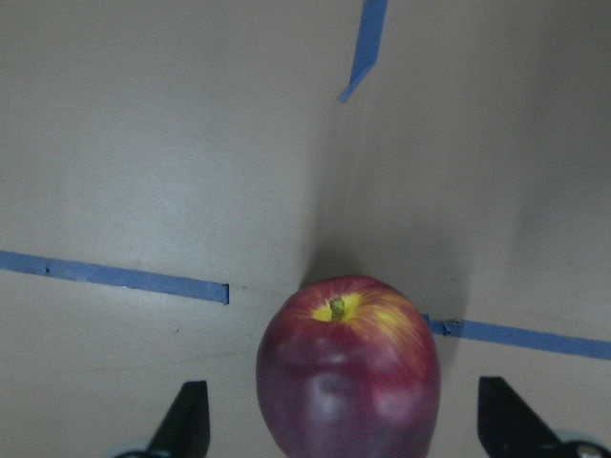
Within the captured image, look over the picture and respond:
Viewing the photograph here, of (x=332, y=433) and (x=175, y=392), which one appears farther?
(x=175, y=392)

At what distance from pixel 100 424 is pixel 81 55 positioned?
0.619ft

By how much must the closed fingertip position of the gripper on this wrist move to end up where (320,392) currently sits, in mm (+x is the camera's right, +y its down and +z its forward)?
(-7, 0, -5)

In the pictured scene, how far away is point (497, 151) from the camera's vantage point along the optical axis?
199 millimetres

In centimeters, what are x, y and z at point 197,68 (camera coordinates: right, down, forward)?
(-4.8, -7.1, 19.5)

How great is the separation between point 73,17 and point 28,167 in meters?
0.071

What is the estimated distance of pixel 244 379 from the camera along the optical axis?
0.758ft

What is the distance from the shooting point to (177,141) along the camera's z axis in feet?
0.665

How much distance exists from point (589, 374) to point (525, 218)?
0.300 feet

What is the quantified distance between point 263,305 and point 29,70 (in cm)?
15.2

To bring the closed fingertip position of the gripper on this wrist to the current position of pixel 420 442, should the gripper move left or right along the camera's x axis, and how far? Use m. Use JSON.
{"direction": "right", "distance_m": 0.030}

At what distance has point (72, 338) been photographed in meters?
0.229

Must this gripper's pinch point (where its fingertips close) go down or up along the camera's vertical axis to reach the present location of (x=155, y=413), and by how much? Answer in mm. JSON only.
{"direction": "down", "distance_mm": 41}

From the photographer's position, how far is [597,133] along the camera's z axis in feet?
0.643

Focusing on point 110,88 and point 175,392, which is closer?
point 110,88

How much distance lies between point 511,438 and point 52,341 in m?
0.217

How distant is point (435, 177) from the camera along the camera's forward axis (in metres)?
0.203

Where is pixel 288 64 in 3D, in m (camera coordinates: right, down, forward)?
(-0.008, -0.072, 0.193)

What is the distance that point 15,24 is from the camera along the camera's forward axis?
193 millimetres

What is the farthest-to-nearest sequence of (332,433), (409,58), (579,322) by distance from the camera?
(579,322) → (409,58) → (332,433)

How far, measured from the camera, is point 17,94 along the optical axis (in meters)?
0.200

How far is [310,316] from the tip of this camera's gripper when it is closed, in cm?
2.8

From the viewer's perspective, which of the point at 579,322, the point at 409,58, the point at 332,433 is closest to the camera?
the point at 332,433

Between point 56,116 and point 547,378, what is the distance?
0.270 meters

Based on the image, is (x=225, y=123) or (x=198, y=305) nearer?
(x=225, y=123)

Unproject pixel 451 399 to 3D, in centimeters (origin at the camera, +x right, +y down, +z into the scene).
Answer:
(7.4, 8.8, 23.0)

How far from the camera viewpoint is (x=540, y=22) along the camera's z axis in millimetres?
186
